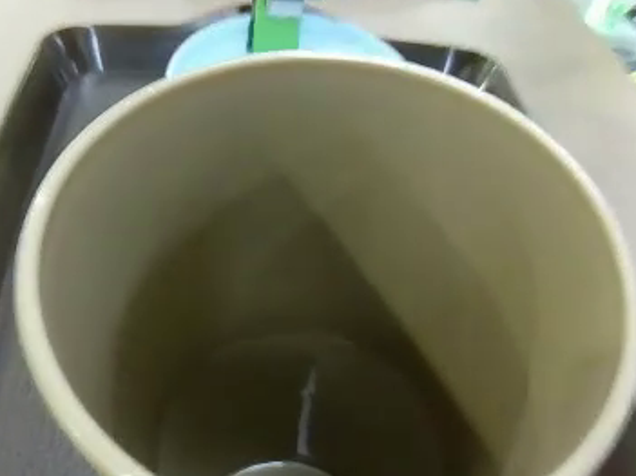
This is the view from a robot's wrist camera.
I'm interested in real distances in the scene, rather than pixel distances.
Prompt: What is the distance between the point at 578,134 and the point at 37,53, measured point to point? Answer in a sentence.
Response: From the point at 578,134 to the point at 37,53 it is 13.6 inches.

Prompt: Not the pixel distance, the real one: how far is the point at 330,140 from the point at 424,228? Answer in a sentence.
Response: From the point at 330,140 to the point at 424,228 it is 1.0 inches.

Prompt: How far off is the point at 424,228 from whoever took this picture? Answer in a sentence.
Response: From the viewpoint of this photo, the point at 424,228 is 5.2 inches away.

